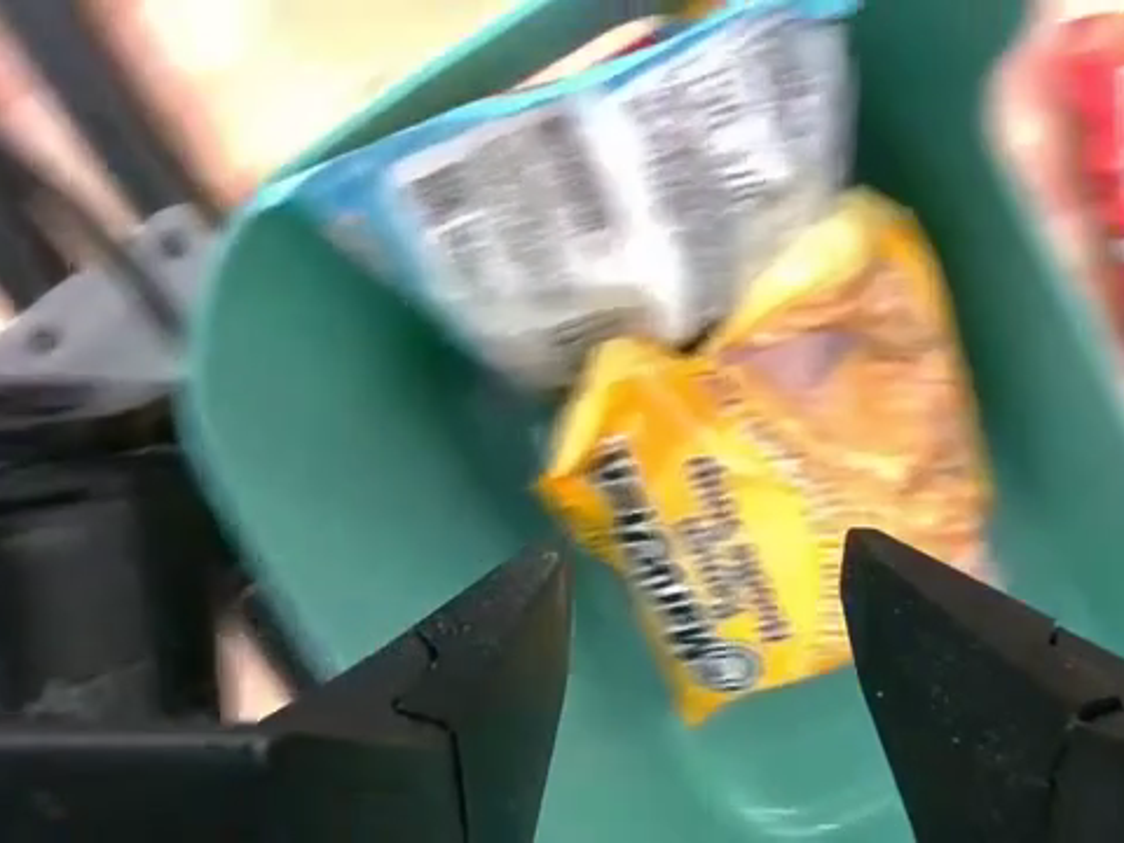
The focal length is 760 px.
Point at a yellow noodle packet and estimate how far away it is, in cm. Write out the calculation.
Location: (797, 471)
Edge pixels: (615, 571), (961, 360)
Apparent size = sqrt((961 - 615)**2 + (571 - 360)**2) = 405 px
Actual size ~ 11.5 cm
Depth = focal length * actual size / apparent size = 760 * 11.5 / 405 = 21.6 cm
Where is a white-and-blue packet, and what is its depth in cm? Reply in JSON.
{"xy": [610, 188], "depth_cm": 15.1}
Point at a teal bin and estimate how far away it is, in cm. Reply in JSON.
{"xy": [354, 446], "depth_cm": 19.5}
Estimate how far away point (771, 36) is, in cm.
14.6
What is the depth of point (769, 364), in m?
0.204
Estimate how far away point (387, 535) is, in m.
0.198
